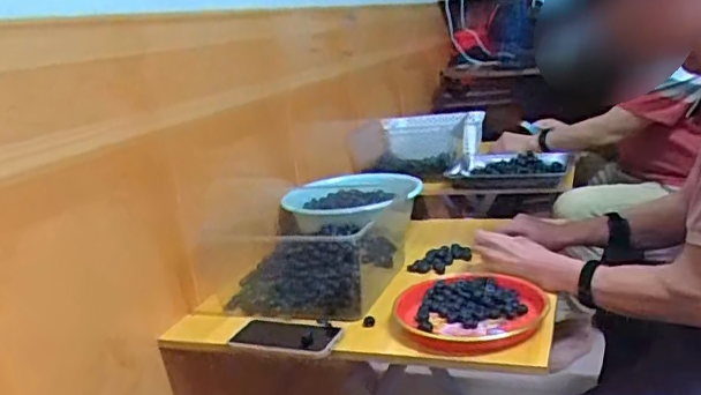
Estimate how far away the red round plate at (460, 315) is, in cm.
92.0
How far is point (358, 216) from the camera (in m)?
1.228
